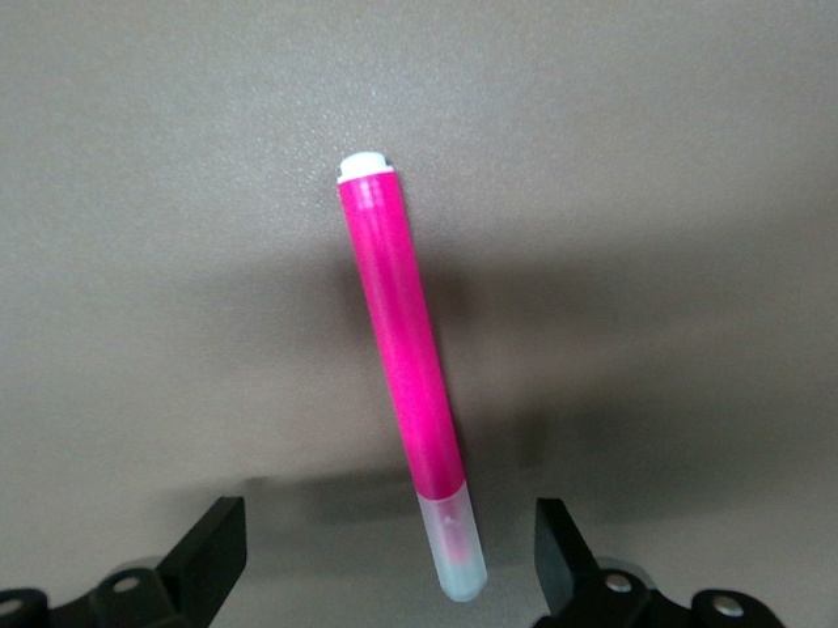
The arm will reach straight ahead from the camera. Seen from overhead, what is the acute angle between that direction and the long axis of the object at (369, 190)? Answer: ~13°.
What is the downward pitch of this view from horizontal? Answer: ~77°.
